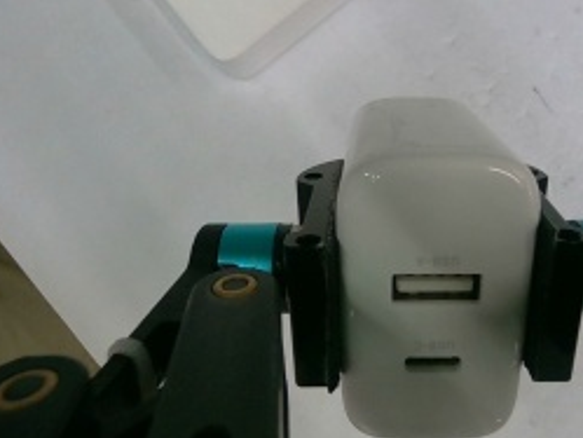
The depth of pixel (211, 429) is 53 millimeters.
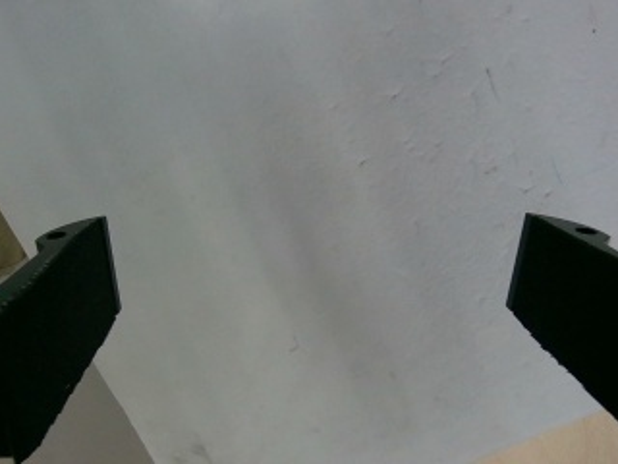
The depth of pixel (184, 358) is 211 millimeters.
